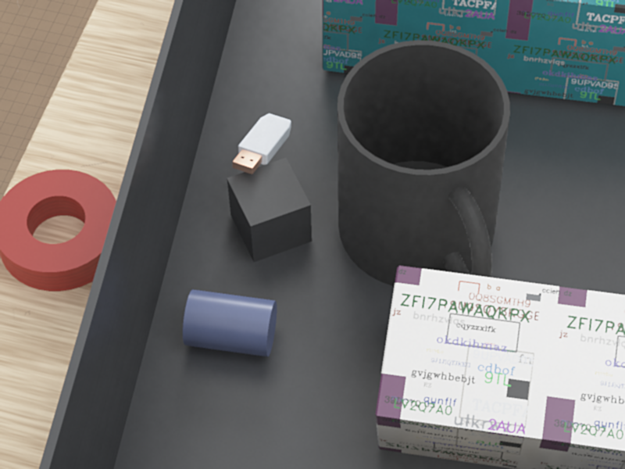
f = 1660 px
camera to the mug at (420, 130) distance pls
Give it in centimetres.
That's 90.9 cm.

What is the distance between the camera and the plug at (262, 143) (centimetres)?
It's about 89.7 cm away.

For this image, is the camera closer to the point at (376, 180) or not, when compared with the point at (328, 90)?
Yes

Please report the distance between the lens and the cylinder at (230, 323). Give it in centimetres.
I'd estimate 84.7 cm.

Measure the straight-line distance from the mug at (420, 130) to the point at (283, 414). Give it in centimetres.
Close to 17.8 cm.

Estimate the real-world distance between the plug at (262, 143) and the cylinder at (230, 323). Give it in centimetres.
10.8 cm or so.

